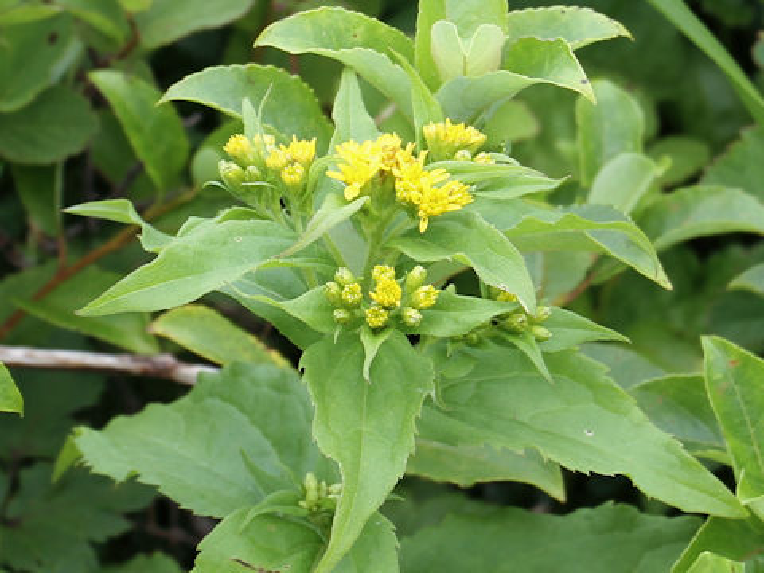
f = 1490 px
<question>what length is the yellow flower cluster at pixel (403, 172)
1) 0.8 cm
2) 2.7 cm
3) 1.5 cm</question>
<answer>2</answer>
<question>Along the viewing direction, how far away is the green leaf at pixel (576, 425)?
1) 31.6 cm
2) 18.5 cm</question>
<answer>1</answer>
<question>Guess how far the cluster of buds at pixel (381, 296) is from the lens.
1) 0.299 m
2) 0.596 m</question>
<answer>1</answer>
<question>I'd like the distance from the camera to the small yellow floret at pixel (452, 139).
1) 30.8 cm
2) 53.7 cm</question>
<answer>1</answer>
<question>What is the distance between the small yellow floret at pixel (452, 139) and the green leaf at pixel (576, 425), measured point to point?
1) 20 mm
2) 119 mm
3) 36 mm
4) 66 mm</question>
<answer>4</answer>
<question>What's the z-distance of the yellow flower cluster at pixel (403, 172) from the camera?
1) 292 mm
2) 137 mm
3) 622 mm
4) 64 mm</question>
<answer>1</answer>
